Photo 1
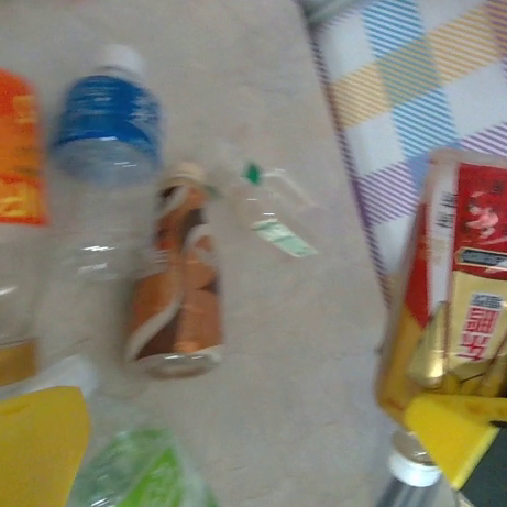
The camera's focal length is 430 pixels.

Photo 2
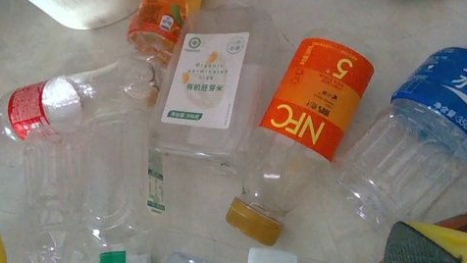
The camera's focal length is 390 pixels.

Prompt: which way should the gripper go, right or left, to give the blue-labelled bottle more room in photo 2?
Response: left

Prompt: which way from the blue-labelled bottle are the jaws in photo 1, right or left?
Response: right

